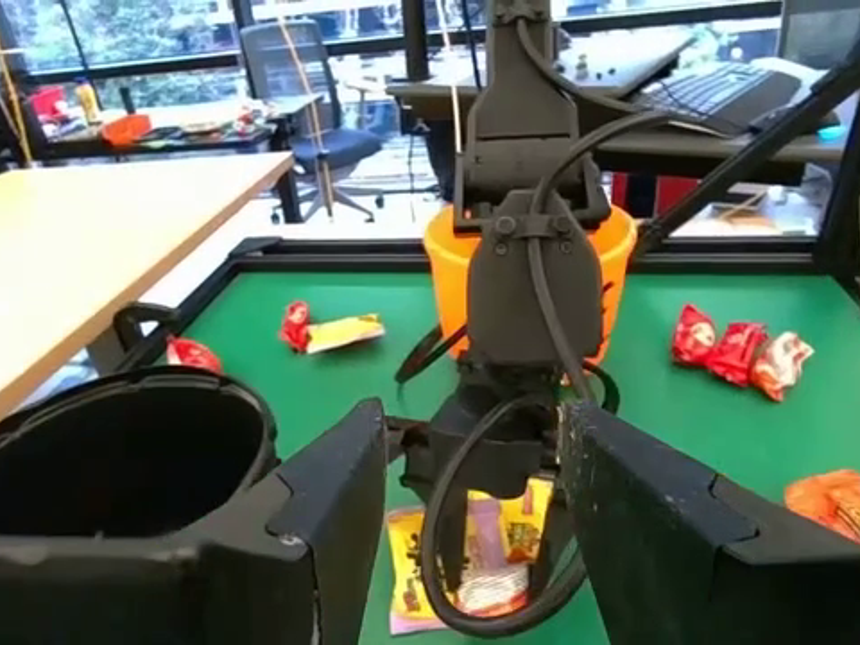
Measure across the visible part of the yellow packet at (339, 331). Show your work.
True size ≈ 7.3 cm
Edges: (309, 339), (379, 323)
Apparent size = √((379 − 309)² + (339 − 323)²) = 72 px
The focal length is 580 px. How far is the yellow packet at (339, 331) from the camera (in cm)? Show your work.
Distance from the camera = focal length × true size ÷ apparent size = 580 × 7.3 ÷ 72 = 58.8 cm
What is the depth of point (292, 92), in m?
3.06
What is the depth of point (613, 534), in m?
0.08
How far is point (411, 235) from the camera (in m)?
0.80
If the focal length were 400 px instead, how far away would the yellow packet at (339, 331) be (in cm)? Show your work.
Distance from the camera = focal length × true size ÷ apparent size = 400 × 7.3 ÷ 72 = 40.6 cm
